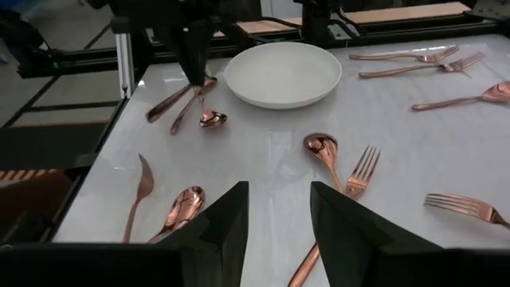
**Question:** Which side of the image centre is crowded by the copper fork at [358, 180], right or left?
**Answer:** Right.

**Question:** If the copper fork at [358, 180] slides right in the image, does the sideways gap between it and the spoon at [496, 95] get smaller?
**Answer:** Yes.

**Question:** If you stood behind the camera looking the way it points, which hand would be on the side of the slim copper utensil handle at [422, 107]: left or right?
**Answer:** Right.

**Question:** If the image centre were the origin and the x-axis pointed left, would the spoon at [496, 95]'s x value be positive or negative?
**Answer:** Negative.

**Question:** Treating the image as a 2D array with row 0 at the bottom, is the copper fork at [358, 180] in a higher-numbered row than the spoon at [496, 95]?
**Answer:** No.

